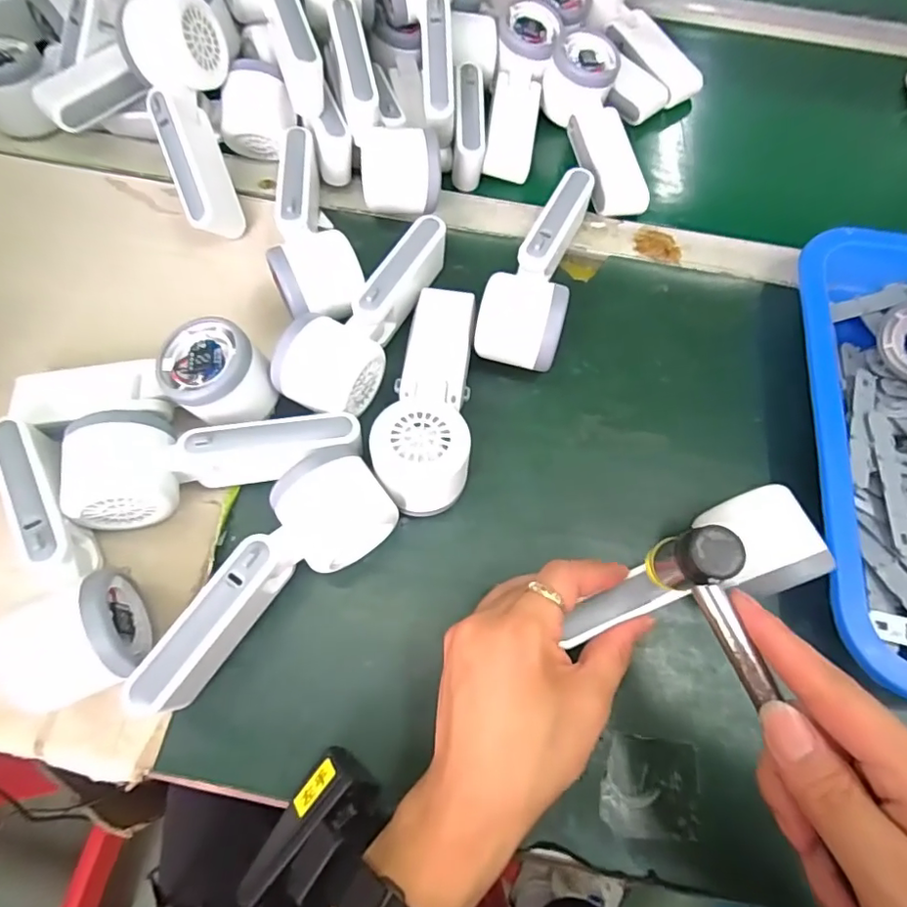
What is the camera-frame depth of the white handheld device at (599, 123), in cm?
45.7
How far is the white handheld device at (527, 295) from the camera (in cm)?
38.8
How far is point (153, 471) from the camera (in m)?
0.31
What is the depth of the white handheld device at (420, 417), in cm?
35.2
